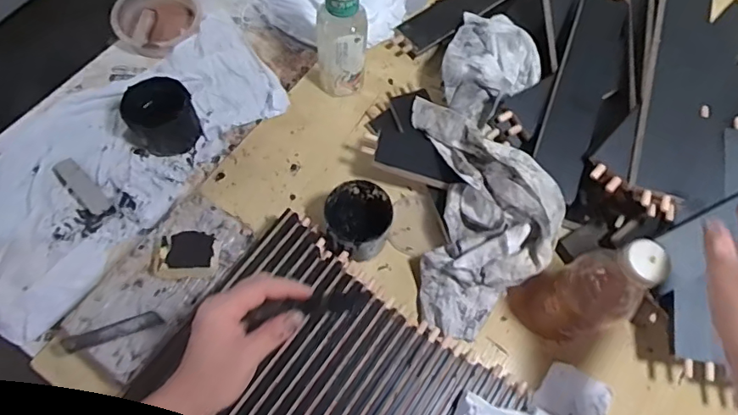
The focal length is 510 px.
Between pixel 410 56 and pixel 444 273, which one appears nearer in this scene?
pixel 444 273

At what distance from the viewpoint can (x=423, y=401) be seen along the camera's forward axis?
1.749 ft

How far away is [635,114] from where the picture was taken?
570 mm

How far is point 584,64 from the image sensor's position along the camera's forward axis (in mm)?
620

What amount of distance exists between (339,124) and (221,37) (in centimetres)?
23.3

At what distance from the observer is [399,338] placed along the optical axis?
0.561 meters

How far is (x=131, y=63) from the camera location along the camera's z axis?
753mm

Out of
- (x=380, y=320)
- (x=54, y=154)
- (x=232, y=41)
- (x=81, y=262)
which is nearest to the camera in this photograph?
(x=380, y=320)

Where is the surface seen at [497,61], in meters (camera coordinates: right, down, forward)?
(0.170, -0.193, 0.677)

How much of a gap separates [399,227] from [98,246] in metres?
0.374

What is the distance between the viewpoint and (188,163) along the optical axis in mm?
694

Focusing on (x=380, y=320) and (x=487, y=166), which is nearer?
(x=380, y=320)

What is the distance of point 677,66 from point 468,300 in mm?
388

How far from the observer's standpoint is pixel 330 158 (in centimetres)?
70.0

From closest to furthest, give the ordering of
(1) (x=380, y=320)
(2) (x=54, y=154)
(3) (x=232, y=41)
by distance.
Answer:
1. (1) (x=380, y=320)
2. (2) (x=54, y=154)
3. (3) (x=232, y=41)

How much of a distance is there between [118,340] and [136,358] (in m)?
0.029

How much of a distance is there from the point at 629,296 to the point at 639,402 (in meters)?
0.201

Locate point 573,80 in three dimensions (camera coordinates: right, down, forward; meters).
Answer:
(0.243, -0.151, 0.610)

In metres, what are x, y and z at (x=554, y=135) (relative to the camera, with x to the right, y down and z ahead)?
(0.213, -0.083, 0.587)

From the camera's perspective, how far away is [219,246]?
566 mm

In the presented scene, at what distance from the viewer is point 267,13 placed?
31.54 inches

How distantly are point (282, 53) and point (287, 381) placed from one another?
484mm

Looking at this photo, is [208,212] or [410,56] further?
[410,56]
